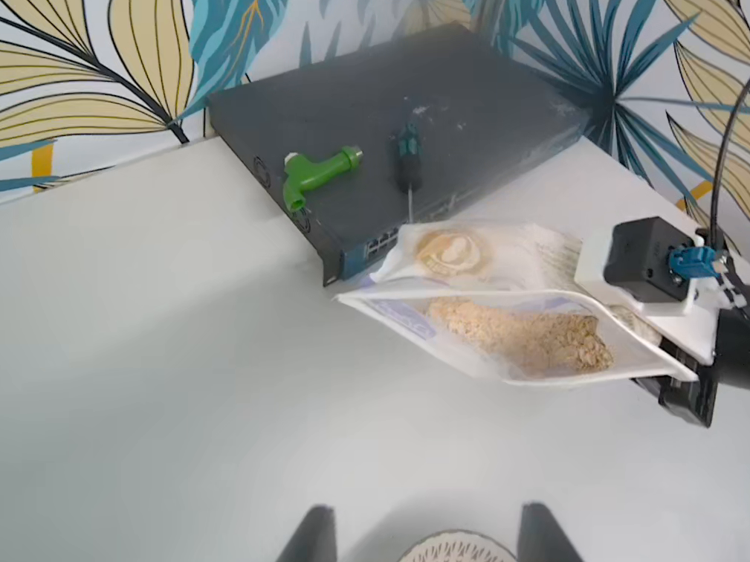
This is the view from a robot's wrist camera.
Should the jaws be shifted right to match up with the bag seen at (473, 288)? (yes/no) Yes
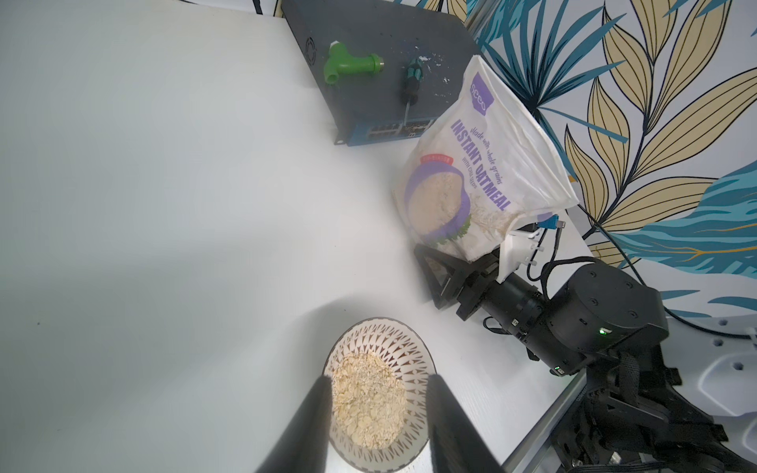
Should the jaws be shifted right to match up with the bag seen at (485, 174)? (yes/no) Yes
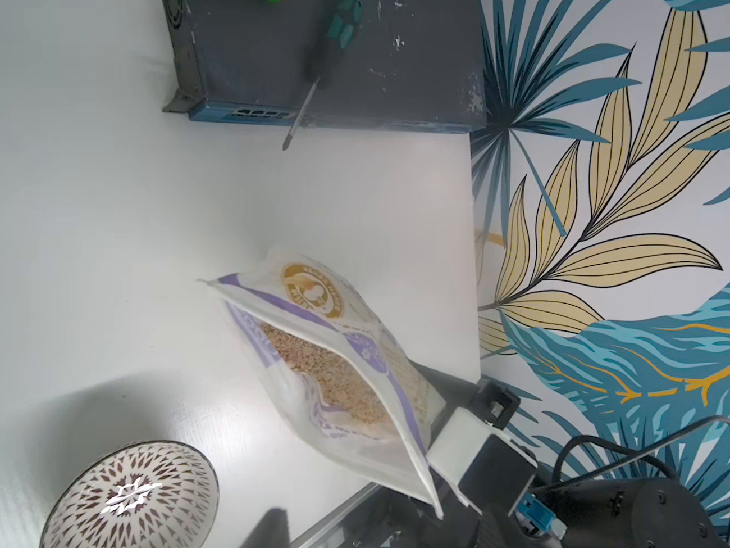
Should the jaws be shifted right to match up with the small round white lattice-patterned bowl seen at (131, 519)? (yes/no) No
